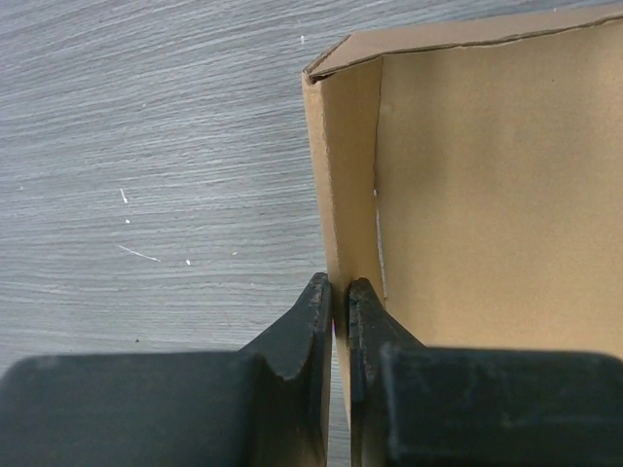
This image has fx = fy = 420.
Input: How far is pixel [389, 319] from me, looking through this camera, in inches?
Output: 4.0 in
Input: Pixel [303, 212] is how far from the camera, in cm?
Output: 24.7 cm
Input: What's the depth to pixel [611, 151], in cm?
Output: 17.1 cm
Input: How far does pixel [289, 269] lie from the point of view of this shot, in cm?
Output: 25.4 cm
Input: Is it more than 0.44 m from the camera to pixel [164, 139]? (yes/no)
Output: No
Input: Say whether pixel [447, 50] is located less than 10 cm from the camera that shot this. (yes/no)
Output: No
